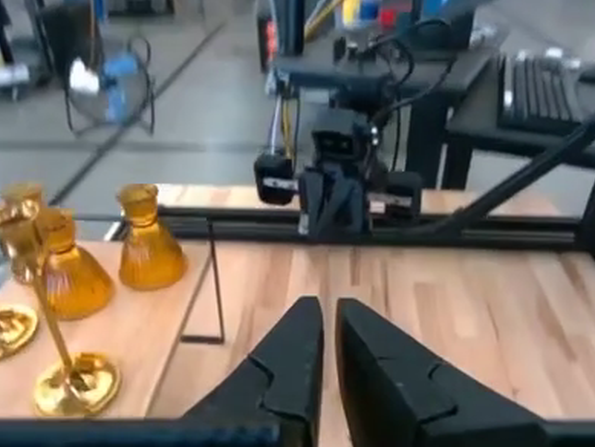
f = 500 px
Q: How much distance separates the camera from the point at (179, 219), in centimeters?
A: 83.1cm.
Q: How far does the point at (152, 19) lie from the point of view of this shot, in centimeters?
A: 549.2cm.
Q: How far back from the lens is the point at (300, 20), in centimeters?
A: 115.5cm.
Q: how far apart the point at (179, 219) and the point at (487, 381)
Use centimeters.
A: 52.7cm.
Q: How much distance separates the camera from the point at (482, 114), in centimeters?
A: 103.0cm.
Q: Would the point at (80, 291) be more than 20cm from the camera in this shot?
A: Yes.
